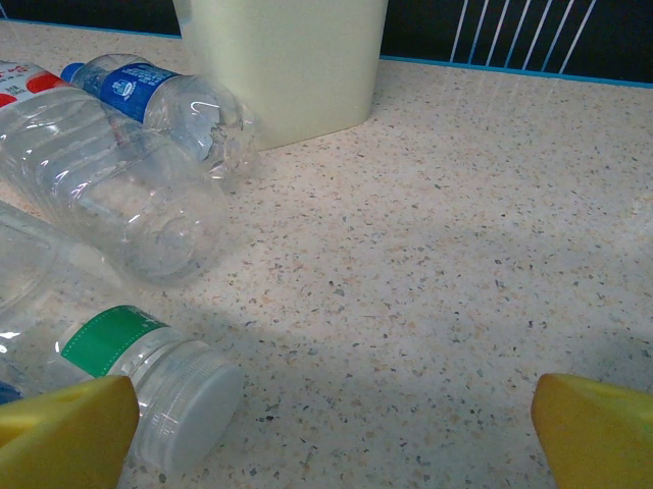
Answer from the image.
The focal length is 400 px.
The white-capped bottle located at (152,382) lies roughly 6 centimetres from the fingertips.
